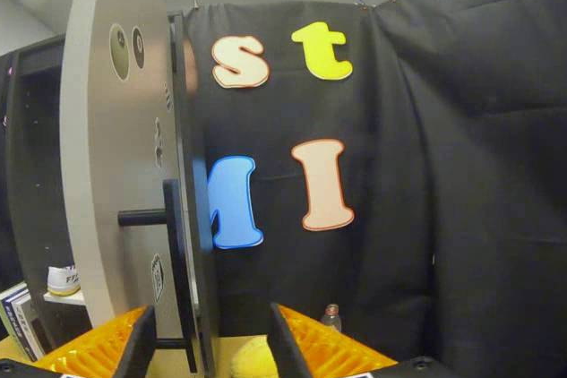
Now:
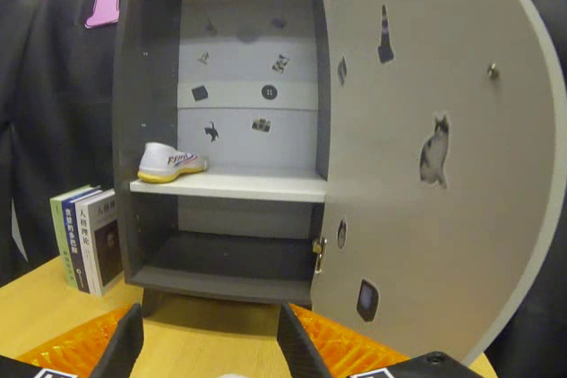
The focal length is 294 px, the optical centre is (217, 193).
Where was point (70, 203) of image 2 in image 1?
[7, 302]
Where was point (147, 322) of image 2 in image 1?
out of view
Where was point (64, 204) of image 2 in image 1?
[3, 302]
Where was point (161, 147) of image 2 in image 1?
[59, 270]
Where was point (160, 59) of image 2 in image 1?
[50, 172]
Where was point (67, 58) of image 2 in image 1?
out of view
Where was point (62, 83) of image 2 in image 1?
out of view
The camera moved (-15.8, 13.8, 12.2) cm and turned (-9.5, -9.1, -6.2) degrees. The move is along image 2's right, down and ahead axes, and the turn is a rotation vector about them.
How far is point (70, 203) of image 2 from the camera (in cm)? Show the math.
Same point in image 1: (7, 302)
Lens distortion: too large to triangulate
Depth by eye ≈ 56.1 cm
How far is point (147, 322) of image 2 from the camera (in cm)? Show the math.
Same point in image 1: out of view, so can't triangulate
Depth by eye ≈ 50.6 cm
